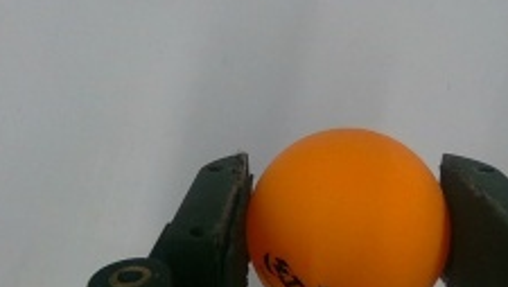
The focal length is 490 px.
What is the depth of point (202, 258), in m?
0.07
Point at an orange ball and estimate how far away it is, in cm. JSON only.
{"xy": [346, 215], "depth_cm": 7.3}
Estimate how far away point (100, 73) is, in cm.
30.4
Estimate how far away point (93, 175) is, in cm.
29.0
